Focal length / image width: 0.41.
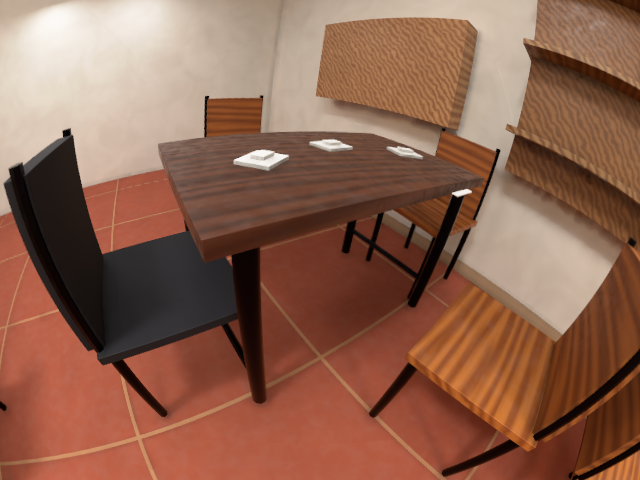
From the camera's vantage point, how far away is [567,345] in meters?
0.469

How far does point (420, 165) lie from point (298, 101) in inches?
87.71

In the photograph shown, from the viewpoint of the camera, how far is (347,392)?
88.5cm

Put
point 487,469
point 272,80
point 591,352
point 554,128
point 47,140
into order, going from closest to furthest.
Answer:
point 591,352 → point 487,469 → point 554,128 → point 47,140 → point 272,80

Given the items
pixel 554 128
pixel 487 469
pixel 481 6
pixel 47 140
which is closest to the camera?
pixel 487 469

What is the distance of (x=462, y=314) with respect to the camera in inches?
27.18

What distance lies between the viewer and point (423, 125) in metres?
1.588

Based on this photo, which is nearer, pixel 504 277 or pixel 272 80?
pixel 504 277

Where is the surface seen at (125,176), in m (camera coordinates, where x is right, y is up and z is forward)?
(-2.242, 0.732, 2.356)

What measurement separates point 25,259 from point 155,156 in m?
1.865

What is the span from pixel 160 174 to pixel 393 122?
245.9 centimetres

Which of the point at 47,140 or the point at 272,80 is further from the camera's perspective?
the point at 272,80

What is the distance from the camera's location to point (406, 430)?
75.2 cm

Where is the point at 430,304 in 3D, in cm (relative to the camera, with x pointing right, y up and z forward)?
(62.8, -36.7, 135.9)

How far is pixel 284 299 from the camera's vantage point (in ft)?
4.171

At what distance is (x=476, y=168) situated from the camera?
4.058ft

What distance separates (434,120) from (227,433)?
6.002 ft

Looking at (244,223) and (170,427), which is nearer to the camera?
(244,223)

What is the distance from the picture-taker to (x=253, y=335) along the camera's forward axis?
0.555 m

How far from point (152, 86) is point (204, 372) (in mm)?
2819

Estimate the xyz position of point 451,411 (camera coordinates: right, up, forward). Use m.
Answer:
(0.541, -0.705, 0.812)

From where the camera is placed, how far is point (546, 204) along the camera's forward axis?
106.7 centimetres

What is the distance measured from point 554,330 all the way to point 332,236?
168.4 cm
